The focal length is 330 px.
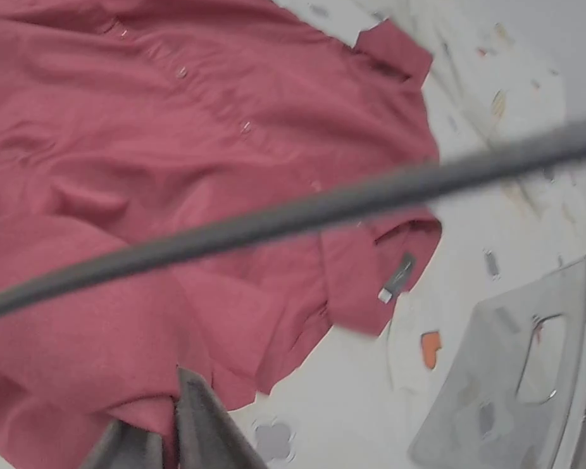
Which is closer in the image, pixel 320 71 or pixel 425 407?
pixel 425 407

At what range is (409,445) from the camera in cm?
30.3

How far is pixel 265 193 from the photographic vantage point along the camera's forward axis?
294 millimetres

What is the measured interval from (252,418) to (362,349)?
4.69 inches

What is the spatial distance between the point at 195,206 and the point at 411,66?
0.359 metres

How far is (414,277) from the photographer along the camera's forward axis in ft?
1.117

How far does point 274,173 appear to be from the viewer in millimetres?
303

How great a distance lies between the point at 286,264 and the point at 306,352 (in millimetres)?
76

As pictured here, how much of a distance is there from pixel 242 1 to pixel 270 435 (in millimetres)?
497

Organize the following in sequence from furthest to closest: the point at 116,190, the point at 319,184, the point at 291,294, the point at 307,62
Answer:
the point at 307,62
the point at 319,184
the point at 291,294
the point at 116,190

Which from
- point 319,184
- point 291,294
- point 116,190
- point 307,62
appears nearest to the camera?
point 116,190

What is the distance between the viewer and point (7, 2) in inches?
9.36

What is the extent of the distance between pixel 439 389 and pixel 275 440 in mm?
191

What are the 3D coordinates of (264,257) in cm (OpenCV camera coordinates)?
(-2.4, 2.0, 28.0)

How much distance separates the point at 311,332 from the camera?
0.284 metres

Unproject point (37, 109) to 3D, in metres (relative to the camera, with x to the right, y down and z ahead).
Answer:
(-0.223, -0.115, 0.220)

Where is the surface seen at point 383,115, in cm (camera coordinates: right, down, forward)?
(12.4, -15.0, 42.8)

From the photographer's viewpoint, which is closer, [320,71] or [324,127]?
[324,127]

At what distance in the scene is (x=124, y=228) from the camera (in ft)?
0.749

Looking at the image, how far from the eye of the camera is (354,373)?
0.972 ft

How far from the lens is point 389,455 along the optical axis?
0.289 metres

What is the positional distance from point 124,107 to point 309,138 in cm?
19.0

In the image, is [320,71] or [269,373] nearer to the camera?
[269,373]
